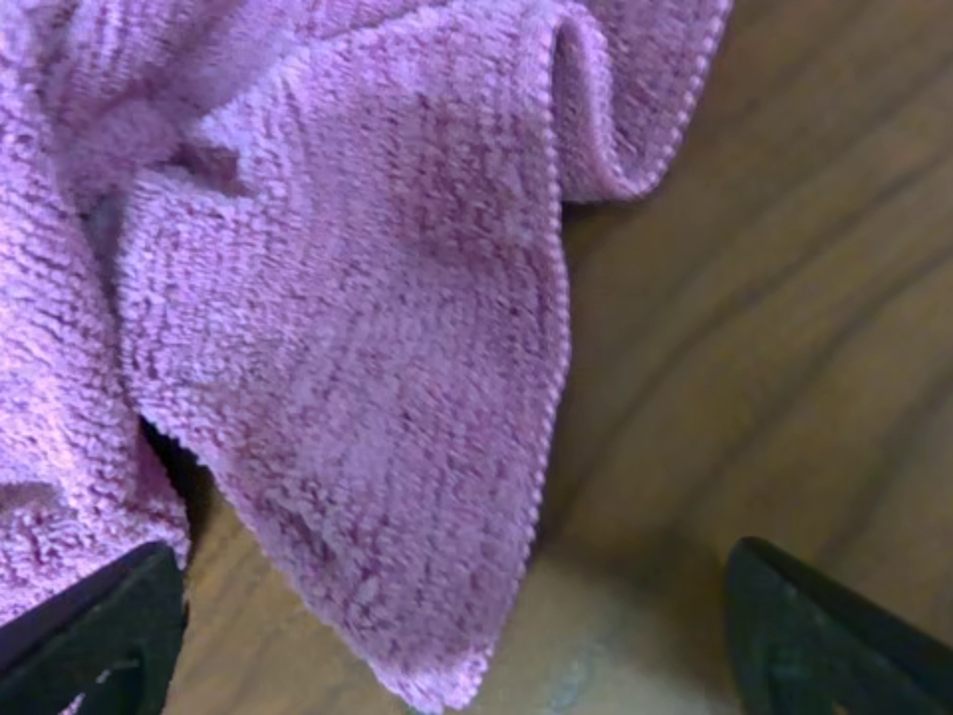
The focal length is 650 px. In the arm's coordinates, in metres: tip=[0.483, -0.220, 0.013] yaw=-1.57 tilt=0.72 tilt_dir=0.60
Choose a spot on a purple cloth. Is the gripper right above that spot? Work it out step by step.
Purple cloth: pixel (187, 209)
Spot straight below the gripper: (447, 589)
Offset right in the picture ≈ -0.049 m
Offset up in the picture ≈ 0.065 m
Picture right, in the arm's axes = (cos(yaw), sin(yaw)) = (cos(-1.57), sin(-1.57)) = (0.001, -1.000)
Picture up, in the arm's axes = (-sin(yaw), cos(yaw)) = (1.000, 0.001)
Move = offset right × picture right + offset up × picture up = -0.049 × (0.001, -1.000) + 0.065 × (1.000, 0.001) = (0.065, 0.049) m
Goal = tip + move = (0.483, -0.220) + (0.065, 0.049) = (0.548, -0.171) m
Distance to move = √(0.065² + 0.049²) = 0.081 m
Lined up (within 0.02 m)? 0.081 ≥ 0.02, so no
